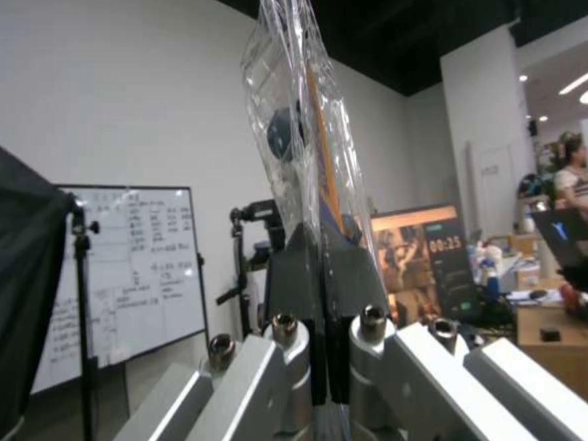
- the spot at pixel (160, 126) depth beyond the spot at pixel (89, 98): 0.33 m
- the spot at pixel (251, 174) depth beyond the spot at pixel (397, 276): 1.71 m
- the spot at pixel (91, 183) → the spot at pixel (160, 126) length: 0.57 m
- distance between the spot at pixel (397, 276) and the spot at pixel (251, 174): 1.92 m
- estimated 3D distance, the spot at pixel (89, 98) to the spot at pixel (103, 124): 0.14 m
- the spot at pixel (103, 124) distance from viewpoint: 2.02 m
- sensor-to-spot at pixel (91, 183) distance: 1.94 m
